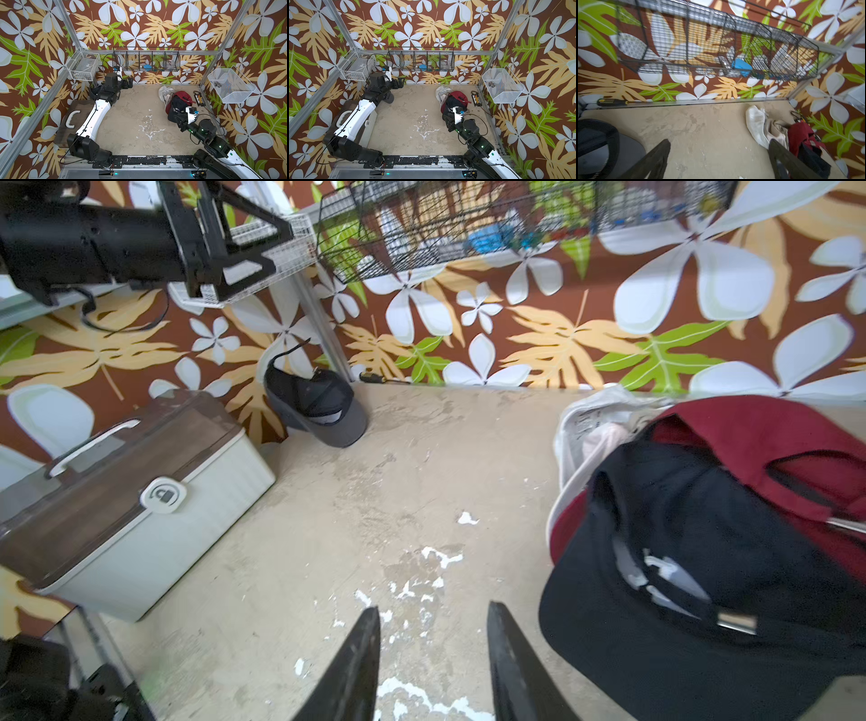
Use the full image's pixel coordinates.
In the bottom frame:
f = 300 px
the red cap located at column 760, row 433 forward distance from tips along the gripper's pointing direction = 180mm
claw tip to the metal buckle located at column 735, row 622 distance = 284mm
